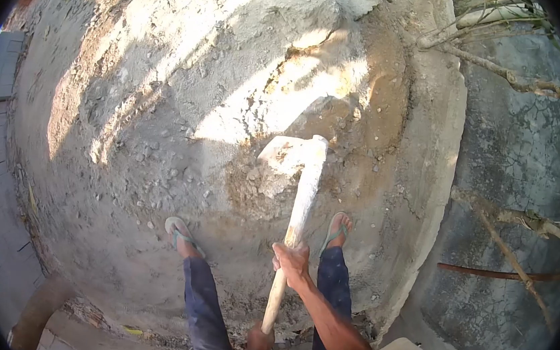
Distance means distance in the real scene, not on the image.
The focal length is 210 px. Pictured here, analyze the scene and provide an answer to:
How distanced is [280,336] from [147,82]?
1441mm

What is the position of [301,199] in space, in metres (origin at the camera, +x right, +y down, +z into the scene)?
(0.048, 0.055, 0.469)

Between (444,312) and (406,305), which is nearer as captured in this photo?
(444,312)

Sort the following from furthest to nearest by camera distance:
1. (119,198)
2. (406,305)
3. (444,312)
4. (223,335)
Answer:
(406,305) → (444,312) → (119,198) → (223,335)

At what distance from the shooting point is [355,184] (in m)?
0.895

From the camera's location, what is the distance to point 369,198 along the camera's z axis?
0.938m

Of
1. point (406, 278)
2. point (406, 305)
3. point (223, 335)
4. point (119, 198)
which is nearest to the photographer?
point (223, 335)

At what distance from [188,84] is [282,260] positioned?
0.577 m

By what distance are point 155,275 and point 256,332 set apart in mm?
716

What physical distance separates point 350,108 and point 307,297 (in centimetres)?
59.6

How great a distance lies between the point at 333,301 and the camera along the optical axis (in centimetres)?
61.6

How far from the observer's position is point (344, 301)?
2.052 feet

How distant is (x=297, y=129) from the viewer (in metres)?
0.754

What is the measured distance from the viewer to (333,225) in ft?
3.046

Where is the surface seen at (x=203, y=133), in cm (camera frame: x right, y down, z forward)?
(-26.8, -14.6, 68.6)

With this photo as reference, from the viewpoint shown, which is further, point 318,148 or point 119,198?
point 119,198

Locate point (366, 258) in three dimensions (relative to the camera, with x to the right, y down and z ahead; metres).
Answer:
(0.503, 0.479, 1.051)

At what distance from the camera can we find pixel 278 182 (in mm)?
628

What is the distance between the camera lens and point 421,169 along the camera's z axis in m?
0.813

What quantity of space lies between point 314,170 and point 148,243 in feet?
2.882

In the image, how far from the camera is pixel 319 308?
1.224 ft

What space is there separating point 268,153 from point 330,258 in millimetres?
559
